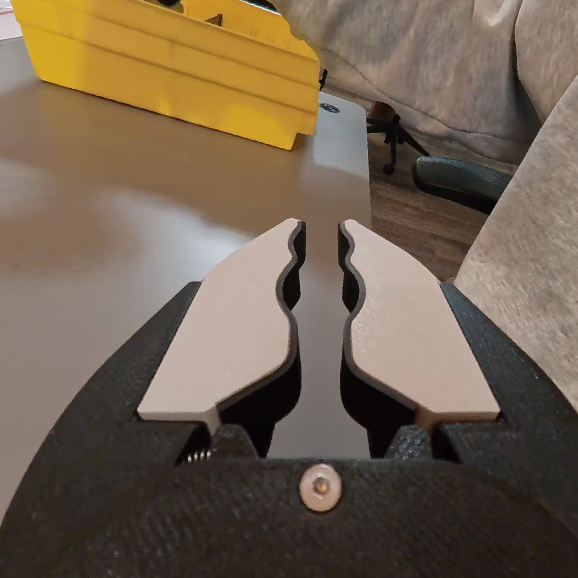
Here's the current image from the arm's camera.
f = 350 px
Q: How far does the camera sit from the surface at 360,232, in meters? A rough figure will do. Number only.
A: 0.11
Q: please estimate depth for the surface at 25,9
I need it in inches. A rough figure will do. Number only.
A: 12
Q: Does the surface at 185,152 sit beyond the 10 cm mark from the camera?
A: yes
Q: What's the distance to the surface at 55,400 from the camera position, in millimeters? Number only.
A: 173
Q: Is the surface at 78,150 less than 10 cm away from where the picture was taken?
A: no
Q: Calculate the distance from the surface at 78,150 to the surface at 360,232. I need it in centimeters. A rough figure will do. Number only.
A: 29
